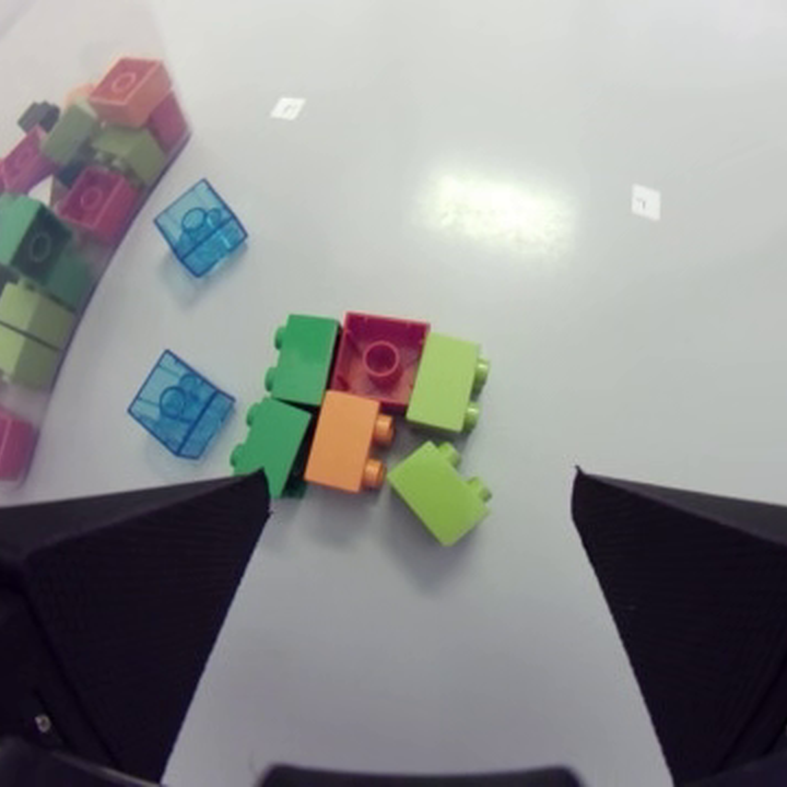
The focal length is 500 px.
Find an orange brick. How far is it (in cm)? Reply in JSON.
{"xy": [355, 425], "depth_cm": 16.4}
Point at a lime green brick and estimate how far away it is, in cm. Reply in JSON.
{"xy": [447, 499], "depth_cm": 15.6}
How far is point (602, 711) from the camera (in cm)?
15.8
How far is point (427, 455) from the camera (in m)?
0.16
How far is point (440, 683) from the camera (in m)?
0.17
